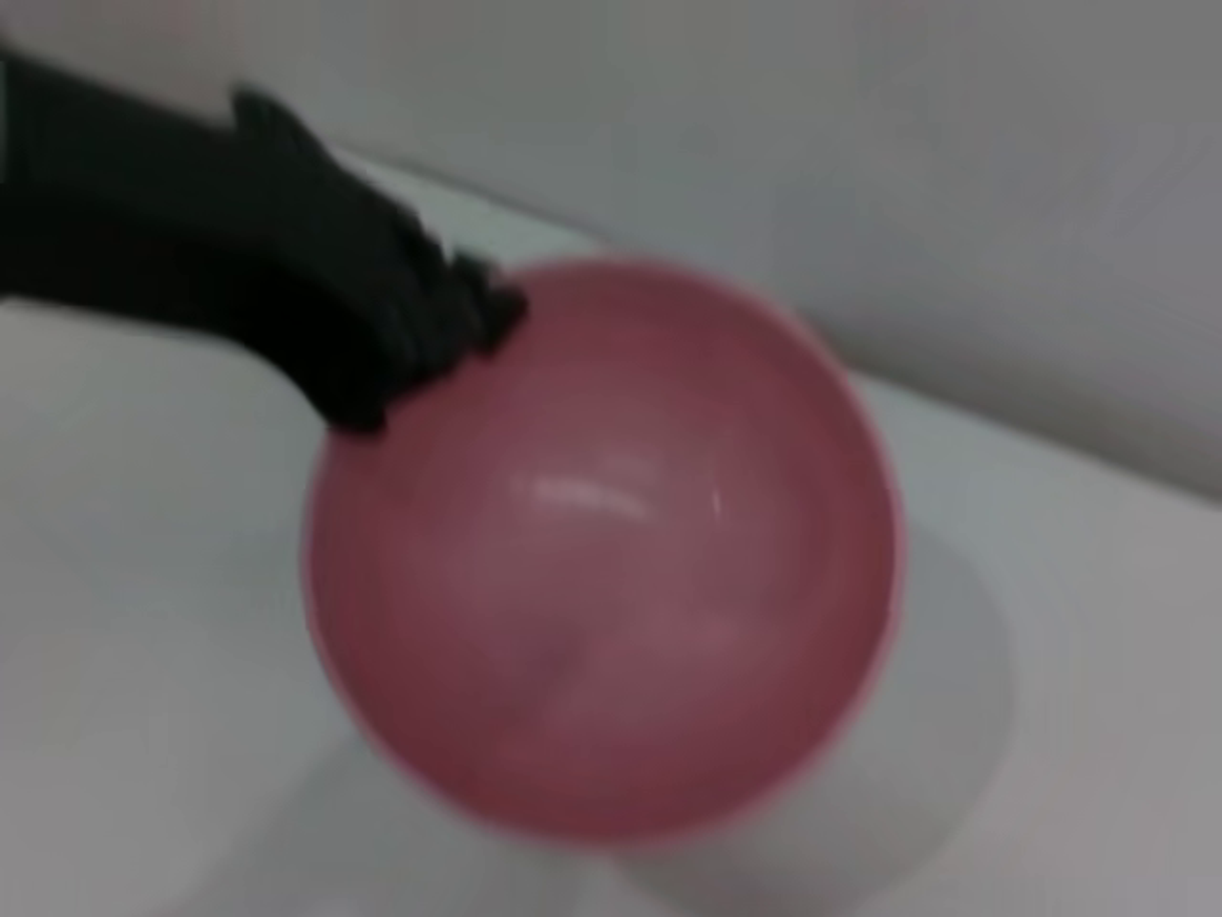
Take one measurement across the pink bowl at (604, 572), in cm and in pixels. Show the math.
Physical span ~ 14.4 cm
Edges: (391, 755), (837, 369)
Span in the image = sqrt((837 - 391)**2 + (755 - 369)**2) = 590 px
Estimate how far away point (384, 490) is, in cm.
29.6
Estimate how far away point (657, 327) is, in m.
0.314
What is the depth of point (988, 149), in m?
0.395
